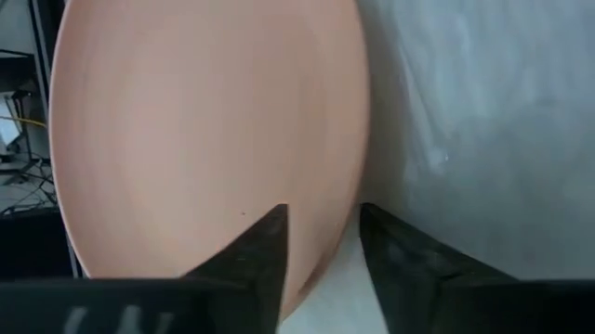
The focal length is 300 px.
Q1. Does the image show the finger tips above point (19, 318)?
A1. Yes.

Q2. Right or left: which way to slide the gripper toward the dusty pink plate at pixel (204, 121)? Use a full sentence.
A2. The dusty pink plate at pixel (204, 121) lies to the gripper's left.

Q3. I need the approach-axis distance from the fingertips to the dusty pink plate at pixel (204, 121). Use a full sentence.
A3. The forward distance from the fingertips along the tool axis to the dusty pink plate at pixel (204, 121) is 4.8 cm.

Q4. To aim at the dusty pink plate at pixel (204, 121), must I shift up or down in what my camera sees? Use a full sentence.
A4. From the wrist cam's viewpoint, getting the tool on the dusty pink plate at pixel (204, 121) means going up.

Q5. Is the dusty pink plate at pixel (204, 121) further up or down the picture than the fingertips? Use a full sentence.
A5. In the picture, the dusty pink plate at pixel (204, 121) appears further up.

